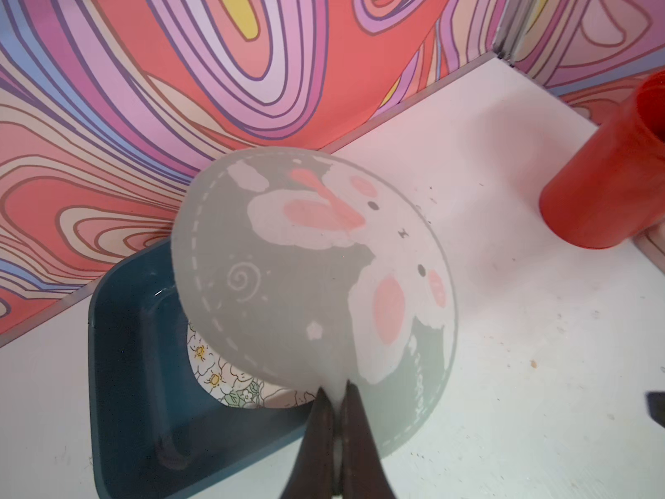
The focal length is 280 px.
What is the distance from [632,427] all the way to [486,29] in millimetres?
581

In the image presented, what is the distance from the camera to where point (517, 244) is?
1.192 feet

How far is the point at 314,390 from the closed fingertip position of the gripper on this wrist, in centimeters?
0.7

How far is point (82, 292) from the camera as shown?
0.429m

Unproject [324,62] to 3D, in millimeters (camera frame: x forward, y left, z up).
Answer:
(387, 11, 246)

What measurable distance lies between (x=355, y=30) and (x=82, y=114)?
13.45 inches

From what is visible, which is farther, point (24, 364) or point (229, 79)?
point (24, 364)

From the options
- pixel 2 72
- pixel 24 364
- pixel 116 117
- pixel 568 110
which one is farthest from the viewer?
pixel 568 110

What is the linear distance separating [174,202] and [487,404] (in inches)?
18.61

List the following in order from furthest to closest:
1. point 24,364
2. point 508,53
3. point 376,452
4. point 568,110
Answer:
point 508,53
point 568,110
point 24,364
point 376,452

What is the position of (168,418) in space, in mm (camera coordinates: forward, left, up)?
(325, 189, -183)

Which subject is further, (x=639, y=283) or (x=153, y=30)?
(x=639, y=283)

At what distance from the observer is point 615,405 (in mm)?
286

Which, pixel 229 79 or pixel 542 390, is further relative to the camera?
pixel 229 79

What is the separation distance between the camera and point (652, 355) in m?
0.298

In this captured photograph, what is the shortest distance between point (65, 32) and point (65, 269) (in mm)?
300

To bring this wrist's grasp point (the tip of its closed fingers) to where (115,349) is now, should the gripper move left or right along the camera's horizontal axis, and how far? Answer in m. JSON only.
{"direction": "left", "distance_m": 0.252}

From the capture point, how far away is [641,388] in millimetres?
289

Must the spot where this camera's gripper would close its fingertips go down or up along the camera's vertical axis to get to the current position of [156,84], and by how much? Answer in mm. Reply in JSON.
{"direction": "up", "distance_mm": 220}

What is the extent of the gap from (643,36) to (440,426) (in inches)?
21.71

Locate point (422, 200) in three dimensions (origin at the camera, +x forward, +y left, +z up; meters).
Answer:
(0.406, -0.131, 0.067)

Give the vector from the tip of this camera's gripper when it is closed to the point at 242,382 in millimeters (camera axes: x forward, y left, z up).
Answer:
(213, 100, -88)

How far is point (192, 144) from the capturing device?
0.372 meters

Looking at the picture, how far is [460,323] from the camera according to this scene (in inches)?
13.17

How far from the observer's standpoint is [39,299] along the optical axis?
0.413 metres

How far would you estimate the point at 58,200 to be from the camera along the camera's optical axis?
33.4cm

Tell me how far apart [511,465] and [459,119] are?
44.0cm
